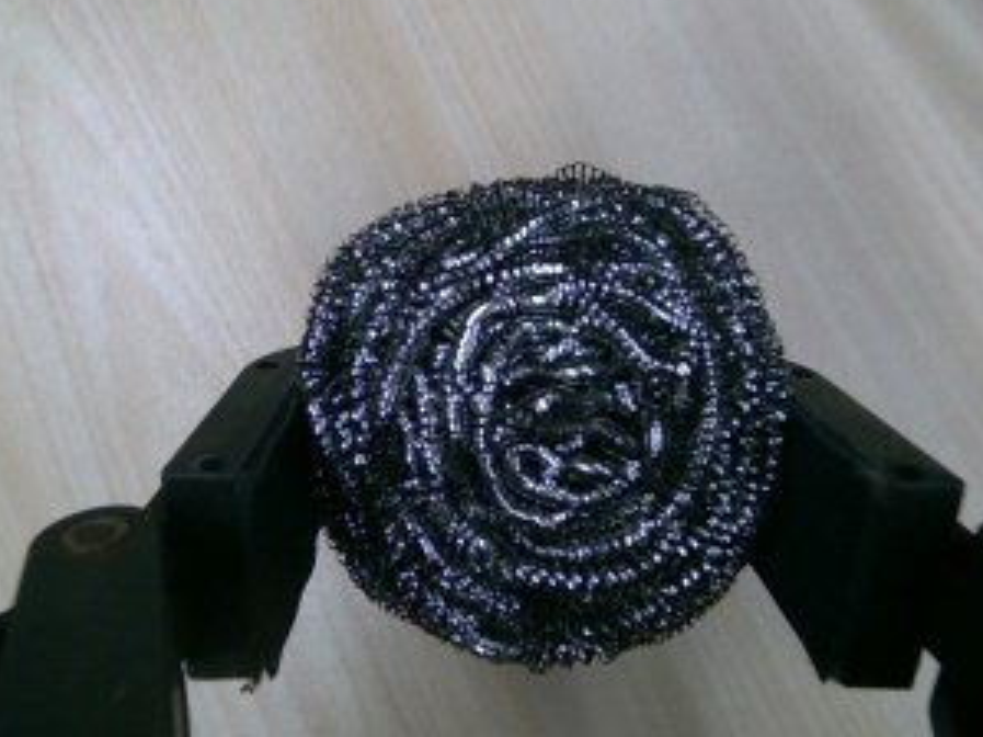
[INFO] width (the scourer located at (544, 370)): 45 mm.
